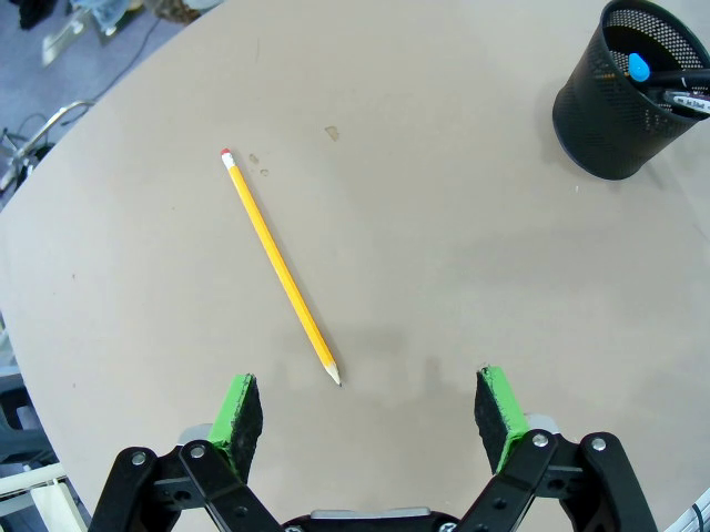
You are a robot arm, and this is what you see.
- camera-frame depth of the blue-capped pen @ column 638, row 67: 14.6 cm.
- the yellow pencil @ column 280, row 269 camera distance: 25.5 cm.
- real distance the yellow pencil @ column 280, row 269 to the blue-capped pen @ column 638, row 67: 24.1 cm.
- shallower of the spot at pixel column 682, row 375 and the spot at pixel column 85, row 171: The spot at pixel column 682, row 375.
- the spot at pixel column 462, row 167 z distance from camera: 25.1 cm.
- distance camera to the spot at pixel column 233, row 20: 29.3 cm.
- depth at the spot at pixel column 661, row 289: 22.0 cm.
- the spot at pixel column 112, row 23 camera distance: 152.3 cm.
